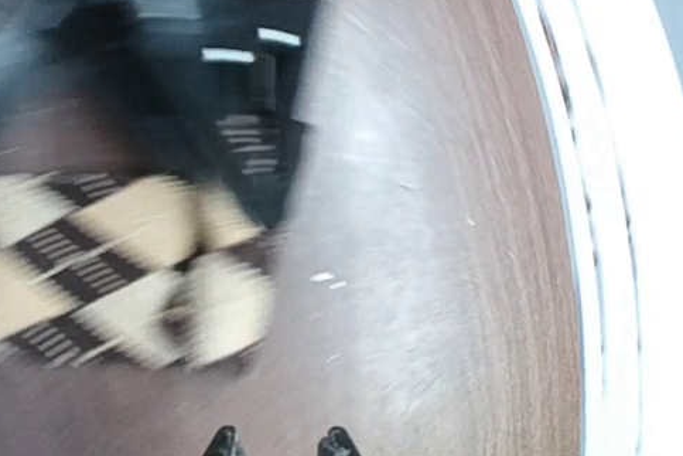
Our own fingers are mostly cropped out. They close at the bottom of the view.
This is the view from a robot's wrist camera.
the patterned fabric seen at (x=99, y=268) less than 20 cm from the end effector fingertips Yes
